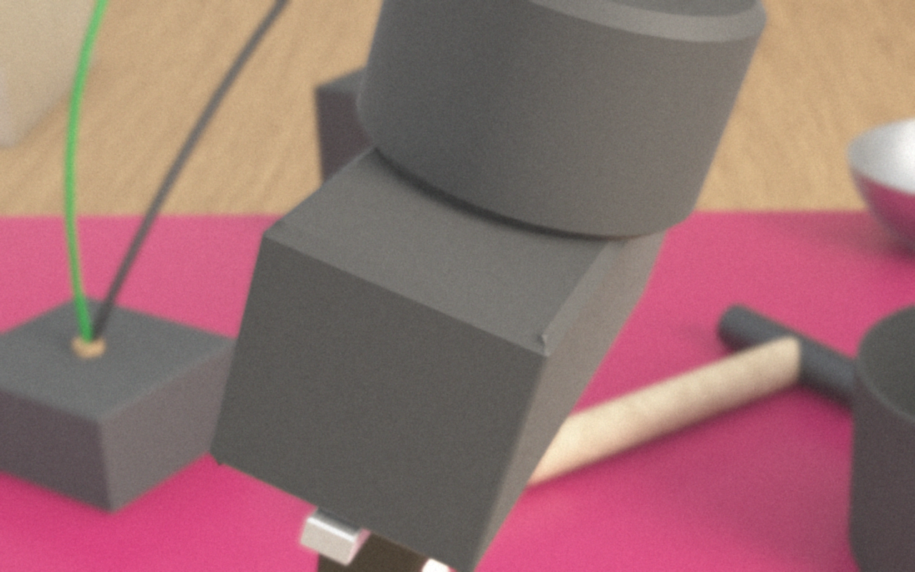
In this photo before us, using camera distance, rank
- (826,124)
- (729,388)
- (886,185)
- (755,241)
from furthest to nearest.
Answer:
1. (826,124)
2. (755,241)
3. (886,185)
4. (729,388)

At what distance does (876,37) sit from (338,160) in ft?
10.82

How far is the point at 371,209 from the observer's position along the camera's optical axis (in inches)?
10.57

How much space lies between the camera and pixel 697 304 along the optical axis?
101.4 centimetres

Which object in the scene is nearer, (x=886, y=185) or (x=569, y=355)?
(x=569, y=355)

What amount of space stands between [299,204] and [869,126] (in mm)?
3357

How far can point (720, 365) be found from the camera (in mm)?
881

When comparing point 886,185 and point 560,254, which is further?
point 886,185

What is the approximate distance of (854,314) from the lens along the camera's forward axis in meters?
0.99

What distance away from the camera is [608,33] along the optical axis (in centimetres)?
25.7

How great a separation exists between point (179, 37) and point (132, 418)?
12.070ft

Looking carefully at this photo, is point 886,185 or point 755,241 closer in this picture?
point 886,185

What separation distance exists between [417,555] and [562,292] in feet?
0.24

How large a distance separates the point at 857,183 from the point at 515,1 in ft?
2.75

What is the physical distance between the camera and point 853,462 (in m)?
0.74

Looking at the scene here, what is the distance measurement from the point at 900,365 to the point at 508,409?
57.2 centimetres

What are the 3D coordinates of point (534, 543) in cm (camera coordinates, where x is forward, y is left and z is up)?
(77.3, -3.7, -12.3)

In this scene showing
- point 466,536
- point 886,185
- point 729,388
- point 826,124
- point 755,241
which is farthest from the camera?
point 826,124

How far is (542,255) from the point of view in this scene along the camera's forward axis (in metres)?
0.27

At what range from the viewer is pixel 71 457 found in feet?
2.66

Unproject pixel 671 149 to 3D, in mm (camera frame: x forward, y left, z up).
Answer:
(274, -36, 23)

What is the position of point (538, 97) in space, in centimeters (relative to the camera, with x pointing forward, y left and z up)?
(26.3, -1.3, 3.1)

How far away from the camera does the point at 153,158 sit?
11.355ft
